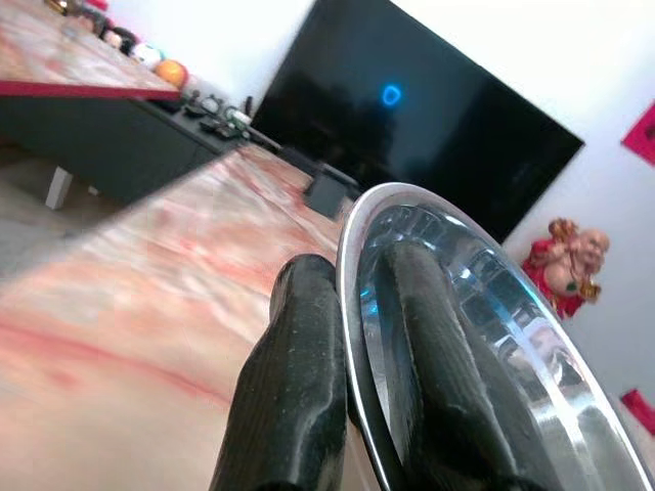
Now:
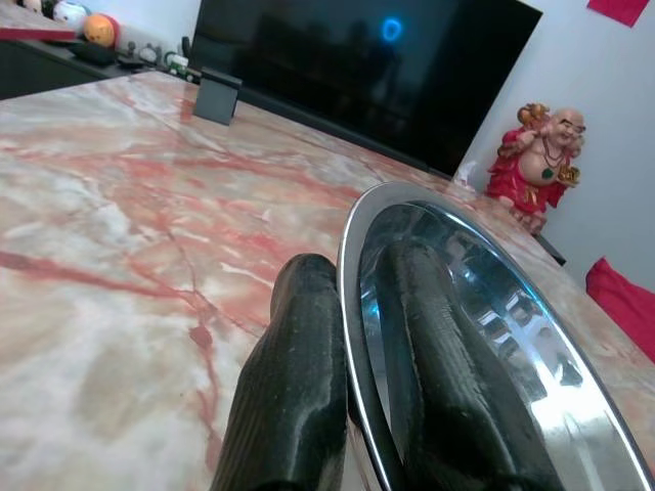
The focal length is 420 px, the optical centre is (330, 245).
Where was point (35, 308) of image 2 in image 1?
out of view
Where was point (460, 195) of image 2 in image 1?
hidden
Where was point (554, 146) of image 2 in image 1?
[579, 262]
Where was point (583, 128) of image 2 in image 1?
[608, 250]
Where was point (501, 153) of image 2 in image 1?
[532, 261]
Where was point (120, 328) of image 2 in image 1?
out of view
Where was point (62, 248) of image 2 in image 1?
hidden
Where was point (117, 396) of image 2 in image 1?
out of view
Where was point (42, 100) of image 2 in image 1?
[213, 194]
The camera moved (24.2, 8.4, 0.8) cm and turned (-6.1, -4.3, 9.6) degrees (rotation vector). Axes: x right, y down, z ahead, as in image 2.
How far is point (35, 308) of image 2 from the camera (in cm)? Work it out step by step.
Match in image 1: out of view, so can't triangulate
Depth by eye: about 25.4 cm
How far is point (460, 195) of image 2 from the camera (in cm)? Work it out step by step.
Match in image 1: hidden, so can't triangulate
Depth by eye: about 91.4 cm
